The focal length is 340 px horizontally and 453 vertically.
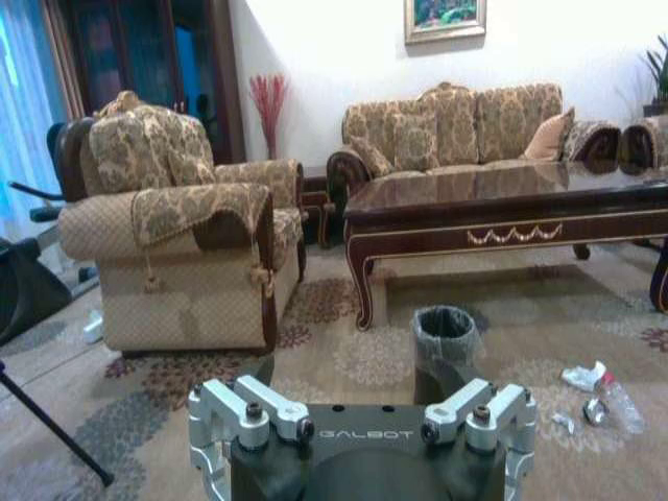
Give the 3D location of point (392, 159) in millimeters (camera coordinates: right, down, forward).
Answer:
(520, -662, 3248)

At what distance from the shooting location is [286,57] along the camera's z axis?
3538mm

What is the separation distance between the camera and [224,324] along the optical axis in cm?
166.6

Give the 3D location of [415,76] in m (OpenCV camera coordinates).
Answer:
(0.789, -1.338, 3.458)

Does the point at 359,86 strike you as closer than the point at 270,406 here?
No

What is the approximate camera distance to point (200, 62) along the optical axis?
3316 millimetres

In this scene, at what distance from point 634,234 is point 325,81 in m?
2.80

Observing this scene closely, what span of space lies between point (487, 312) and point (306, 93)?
257.0 cm

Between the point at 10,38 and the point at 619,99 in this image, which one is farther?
the point at 619,99

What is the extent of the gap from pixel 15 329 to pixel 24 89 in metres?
1.89

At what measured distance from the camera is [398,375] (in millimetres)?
1494

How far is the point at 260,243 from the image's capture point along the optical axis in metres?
1.63

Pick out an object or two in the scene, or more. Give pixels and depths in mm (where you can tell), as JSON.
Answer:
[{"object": "trash", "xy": [593, 383], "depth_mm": 1276}, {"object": "table", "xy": [501, 204], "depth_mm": 1623}, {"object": "bin", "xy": [443, 336]}]

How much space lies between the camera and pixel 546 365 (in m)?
1.44

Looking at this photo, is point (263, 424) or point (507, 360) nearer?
point (263, 424)

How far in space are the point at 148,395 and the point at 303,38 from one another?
9.648 feet

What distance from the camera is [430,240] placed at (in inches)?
67.33

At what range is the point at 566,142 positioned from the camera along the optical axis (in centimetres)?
272.2
